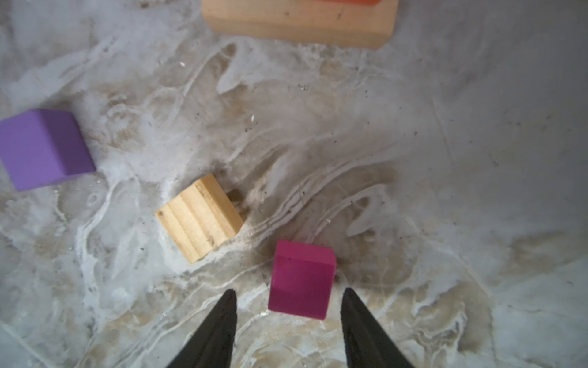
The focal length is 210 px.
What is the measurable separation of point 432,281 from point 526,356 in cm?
7.3

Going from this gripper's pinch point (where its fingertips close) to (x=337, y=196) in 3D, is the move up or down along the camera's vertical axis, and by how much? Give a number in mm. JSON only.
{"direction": "up", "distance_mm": 44}

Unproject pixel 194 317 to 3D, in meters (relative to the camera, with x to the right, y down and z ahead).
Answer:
(-0.058, 0.077, 0.125)

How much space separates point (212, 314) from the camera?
7.7 centimetres

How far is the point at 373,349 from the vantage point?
2.43 inches

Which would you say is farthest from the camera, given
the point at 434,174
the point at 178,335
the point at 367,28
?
the point at 178,335

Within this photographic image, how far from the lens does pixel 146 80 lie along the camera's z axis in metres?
0.100

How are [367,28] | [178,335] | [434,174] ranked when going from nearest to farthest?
[367,28], [434,174], [178,335]

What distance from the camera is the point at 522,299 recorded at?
0.367 ft

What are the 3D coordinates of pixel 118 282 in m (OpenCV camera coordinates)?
(-0.102, 0.056, 0.123)

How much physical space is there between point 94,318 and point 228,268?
0.313ft

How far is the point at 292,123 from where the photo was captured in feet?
0.329

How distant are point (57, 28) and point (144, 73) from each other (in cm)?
4.4

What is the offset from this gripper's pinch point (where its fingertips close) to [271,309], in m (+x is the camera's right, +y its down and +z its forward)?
(-0.008, 0.009, 0.008)

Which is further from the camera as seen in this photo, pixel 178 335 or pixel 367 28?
pixel 178 335

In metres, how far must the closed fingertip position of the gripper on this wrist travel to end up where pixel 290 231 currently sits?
0.031

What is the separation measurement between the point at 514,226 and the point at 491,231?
1.1cm

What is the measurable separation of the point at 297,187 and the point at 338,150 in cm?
2.7

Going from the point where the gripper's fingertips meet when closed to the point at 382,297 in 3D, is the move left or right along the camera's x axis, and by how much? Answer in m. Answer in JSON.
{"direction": "right", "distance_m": 0.053}

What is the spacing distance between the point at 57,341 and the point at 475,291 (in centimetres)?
25.8

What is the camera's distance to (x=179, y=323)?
126mm

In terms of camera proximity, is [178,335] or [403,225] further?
[178,335]

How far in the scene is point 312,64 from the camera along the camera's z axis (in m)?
0.095

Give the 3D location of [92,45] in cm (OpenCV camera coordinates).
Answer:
(-9.4, -6.1, 9.8)

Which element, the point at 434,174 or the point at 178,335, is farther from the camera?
the point at 178,335

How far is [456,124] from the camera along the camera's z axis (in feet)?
0.317

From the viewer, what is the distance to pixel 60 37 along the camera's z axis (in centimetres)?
9.9
